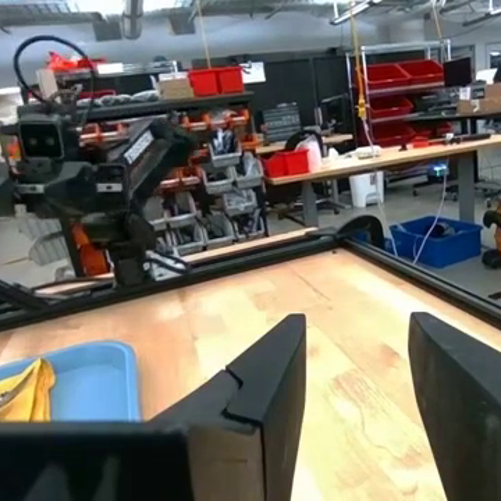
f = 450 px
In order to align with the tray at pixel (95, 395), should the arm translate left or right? Left
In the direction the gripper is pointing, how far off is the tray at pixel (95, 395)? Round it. About 28 centimeters
